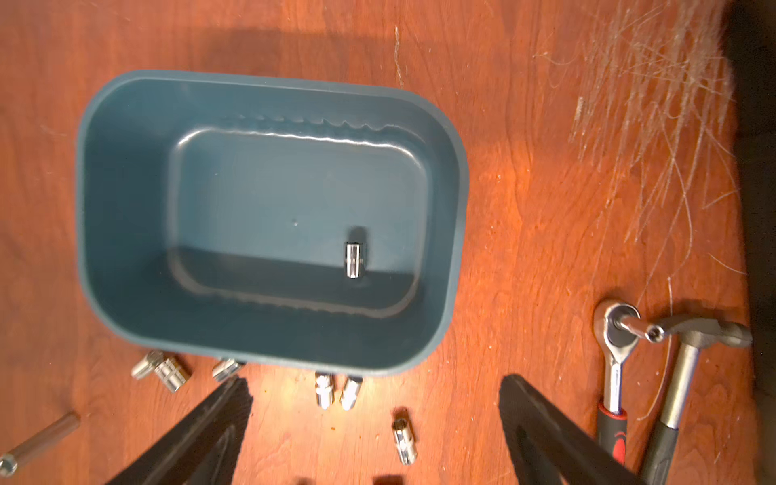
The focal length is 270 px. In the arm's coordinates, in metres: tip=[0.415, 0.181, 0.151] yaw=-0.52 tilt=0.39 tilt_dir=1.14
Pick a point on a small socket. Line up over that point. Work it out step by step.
Small socket: pixel (402, 431)
Going straight down, the gripper lands at: (385, 291)
Offset right in the picture ≈ 0.017 m
Offset up in the picture ≈ -0.110 m
Picture right, in the arm's axes = (cos(yaw), sin(yaw)) = (cos(-0.52), sin(-0.52)) = (0.868, -0.497)
Picture up, in the arm's axes = (-sin(yaw), cos(yaw)) = (0.497, 0.868)
Move = offset right × picture right + offset up × picture up = 0.017 × (0.868, -0.497) + (-0.110) × (0.497, 0.868) = (-0.040, -0.104) m
Goal = tip + move = (0.415, 0.181) + (-0.040, -0.104) = (0.375, 0.077) m
Distance to move = √((-0.040)² + (-0.104)²) = 0.111 m
Lined up already (within 0.02 m)? 0.111 ≥ 0.02, so no
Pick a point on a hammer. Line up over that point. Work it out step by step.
Hammer: pixel (699, 329)
Going straight down, the gripper lands at: (385, 291)
Offset right in the picture ≈ 0.239 m
Offset up in the picture ≈ -0.017 m
Picture right, in the arm's axes = (cos(yaw), sin(yaw)) = (cos(-0.52), sin(-0.52)) = (0.868, -0.497)
Picture up, in the arm's axes = (-sin(yaw), cos(yaw)) = (0.497, 0.868)
Move = offset right × picture right + offset up × picture up = 0.239 × (0.868, -0.497) + (-0.017) × (0.497, 0.868) = (0.199, -0.134) m
Goal = tip + move = (0.415, 0.181) + (0.199, -0.134) = (0.614, 0.047) m
Distance to move = √(0.199² + (-0.134)²) = 0.240 m
Lined up already (within 0.02 m)? 0.240 ≥ 0.02, so no
